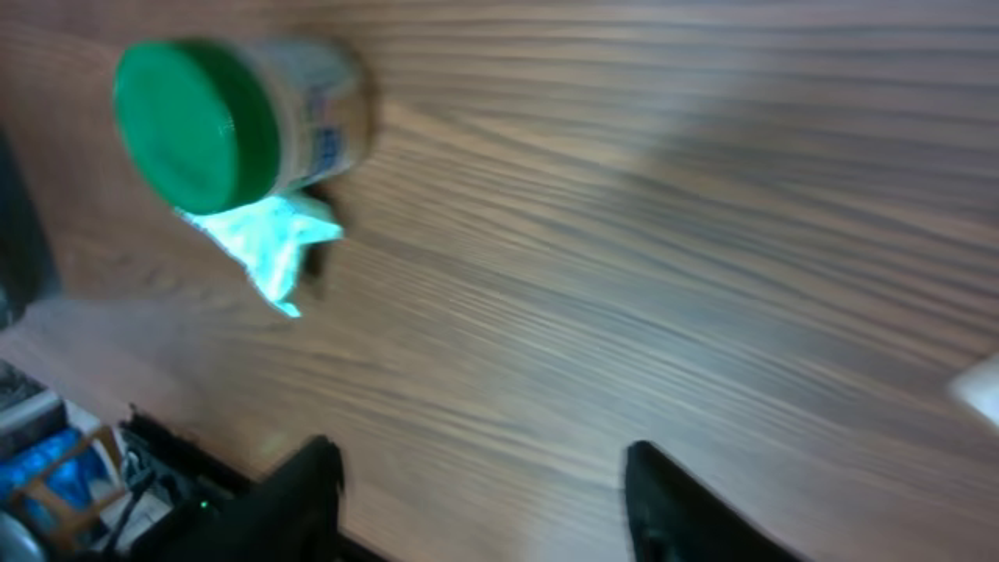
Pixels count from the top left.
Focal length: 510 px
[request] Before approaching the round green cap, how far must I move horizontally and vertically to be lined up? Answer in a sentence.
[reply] I'd say 11.2 cm left and 5.2 cm up.
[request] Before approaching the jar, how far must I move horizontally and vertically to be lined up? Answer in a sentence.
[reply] I'd say 9.4 cm left and 4.9 cm up.
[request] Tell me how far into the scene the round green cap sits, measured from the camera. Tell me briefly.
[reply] 18.4 cm from the camera.
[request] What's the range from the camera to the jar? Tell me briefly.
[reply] About 18.5 cm from the camera.
